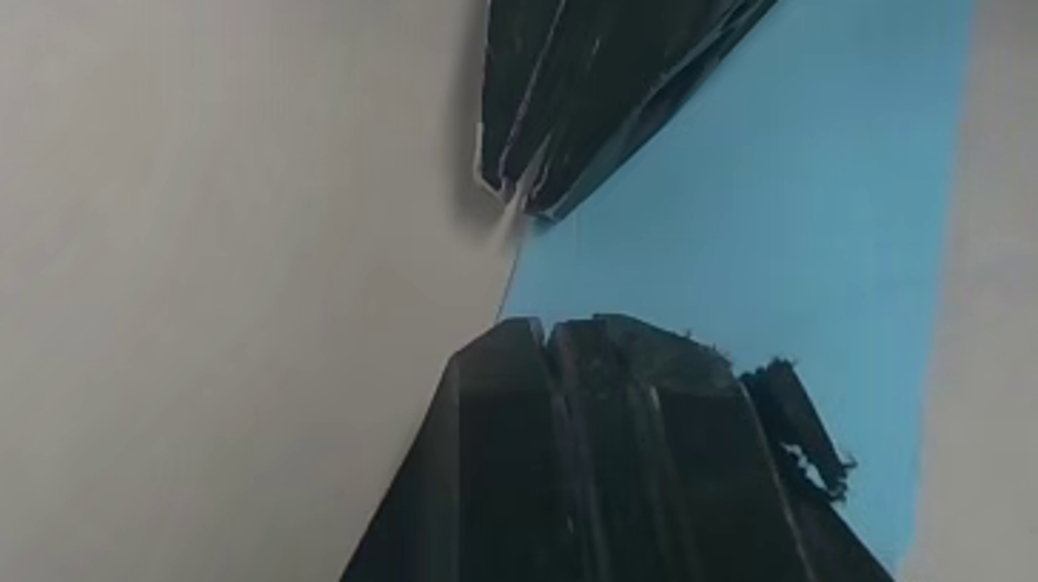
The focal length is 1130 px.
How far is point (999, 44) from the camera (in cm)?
11.3
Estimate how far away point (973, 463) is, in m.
0.09
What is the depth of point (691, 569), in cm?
6.0
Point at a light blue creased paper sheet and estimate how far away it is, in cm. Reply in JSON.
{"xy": [771, 229], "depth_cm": 10.3}
